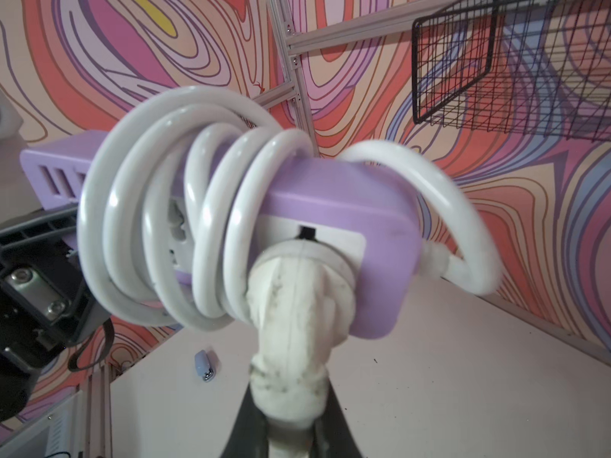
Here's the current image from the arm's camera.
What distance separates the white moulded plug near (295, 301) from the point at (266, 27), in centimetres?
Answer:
68.7 cm
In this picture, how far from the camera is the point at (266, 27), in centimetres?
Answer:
57.9 cm
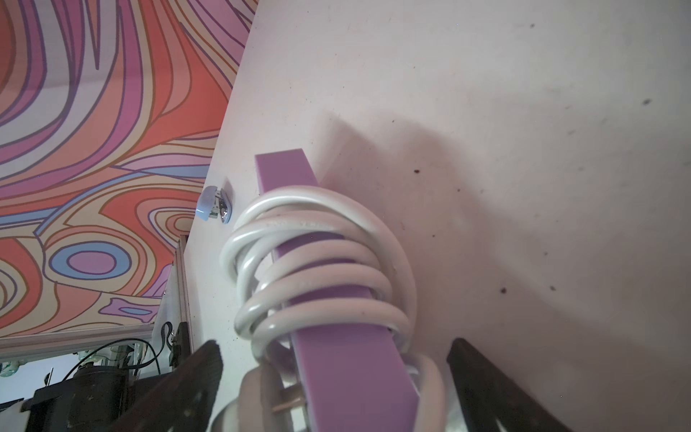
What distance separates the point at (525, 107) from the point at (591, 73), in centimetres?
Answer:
1.9 cm
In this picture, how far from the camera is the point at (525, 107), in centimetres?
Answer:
9.4 cm
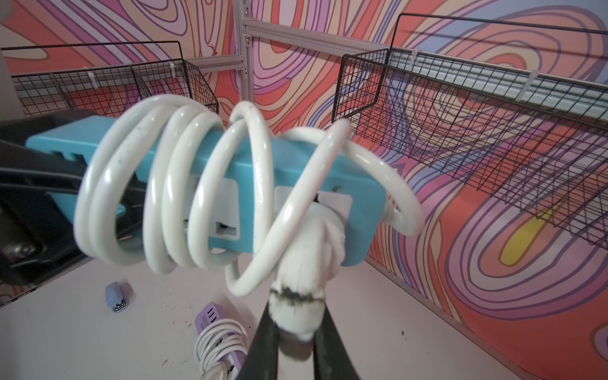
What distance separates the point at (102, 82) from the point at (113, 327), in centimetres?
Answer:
45.9 cm
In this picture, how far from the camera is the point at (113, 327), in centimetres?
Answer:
42.7 cm
